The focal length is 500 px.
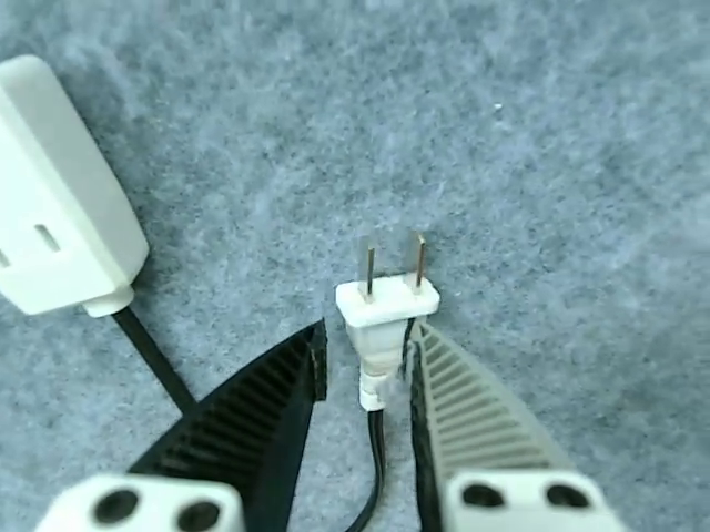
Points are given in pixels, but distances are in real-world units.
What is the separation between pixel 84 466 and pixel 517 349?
13.2 cm

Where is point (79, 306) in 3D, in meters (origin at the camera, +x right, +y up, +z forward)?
(-0.066, -0.009, 0.120)

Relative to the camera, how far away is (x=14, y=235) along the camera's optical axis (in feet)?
0.319

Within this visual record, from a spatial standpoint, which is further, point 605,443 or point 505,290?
point 605,443

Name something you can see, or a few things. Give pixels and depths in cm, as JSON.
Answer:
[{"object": "outlet socket", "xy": [56, 212], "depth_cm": 9.4}, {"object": "two-prong plug", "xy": [388, 303], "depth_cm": 11.4}]

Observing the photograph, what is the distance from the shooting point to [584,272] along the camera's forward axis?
0.114m

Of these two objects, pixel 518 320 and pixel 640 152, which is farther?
pixel 518 320

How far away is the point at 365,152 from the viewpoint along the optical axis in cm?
9.8

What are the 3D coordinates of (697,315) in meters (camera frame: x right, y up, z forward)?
(0.082, -0.012, 0.120)

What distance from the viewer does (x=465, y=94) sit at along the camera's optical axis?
0.092m

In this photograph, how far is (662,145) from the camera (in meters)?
0.098

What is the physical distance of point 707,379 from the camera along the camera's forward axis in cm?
13.2

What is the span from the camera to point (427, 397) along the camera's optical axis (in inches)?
3.80

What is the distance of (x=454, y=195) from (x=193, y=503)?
7.2cm

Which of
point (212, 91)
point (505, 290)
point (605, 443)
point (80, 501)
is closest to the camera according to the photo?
point (80, 501)

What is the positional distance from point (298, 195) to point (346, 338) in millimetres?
40

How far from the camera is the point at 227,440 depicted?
0.088 meters

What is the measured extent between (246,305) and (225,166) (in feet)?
0.115
